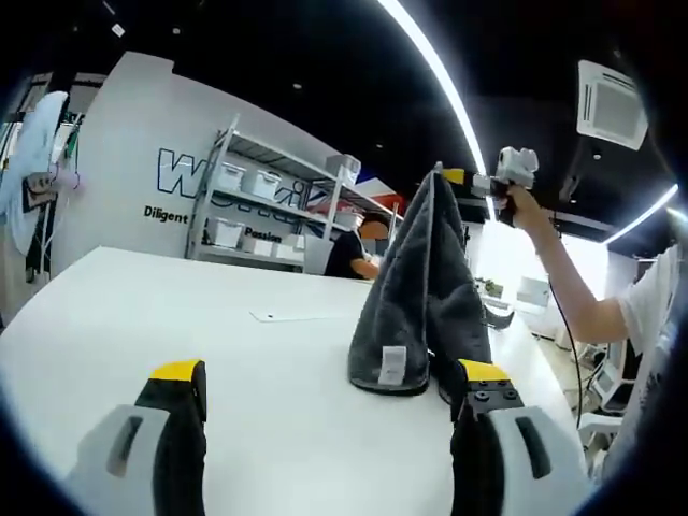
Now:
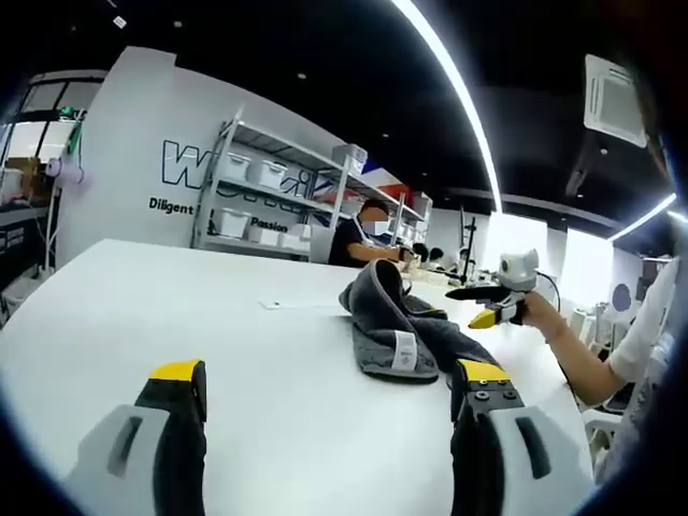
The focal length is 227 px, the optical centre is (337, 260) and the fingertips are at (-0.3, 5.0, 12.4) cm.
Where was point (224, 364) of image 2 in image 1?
[219, 374]
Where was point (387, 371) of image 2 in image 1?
[374, 386]
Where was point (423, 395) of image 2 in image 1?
[412, 405]
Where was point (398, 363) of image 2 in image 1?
[384, 379]
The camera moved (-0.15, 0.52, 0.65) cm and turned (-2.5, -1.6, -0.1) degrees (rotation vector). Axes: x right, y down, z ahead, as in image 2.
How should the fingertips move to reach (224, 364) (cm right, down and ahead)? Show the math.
Match in image 1: (219, 374)
Lens distortion: too large to triangulate
Depth: about 19.8 cm
Right of the camera: about -11.9 cm
Down from the camera: about 11.0 cm
Offset = (right, down, depth) - fingertips = (-11.9, 11.0, 19.8) - (-0.3, 5.0, 12.4) = (-11.6, 6.0, 7.4) cm
Is that point where the fingertips would close? no
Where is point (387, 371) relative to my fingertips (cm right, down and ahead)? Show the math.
Match in image 1: (374, 386)
Lens distortion: too large to triangulate
Depth: about 24.0 cm
Right of the camera: about 5.9 cm
Down from the camera: about 13.1 cm
Offset = (right, down, depth) - fingertips = (5.9, 13.1, 24.0) - (-0.3, 5.0, 12.4) = (6.2, 8.1, 11.6) cm
Is that point where the fingertips would close? no
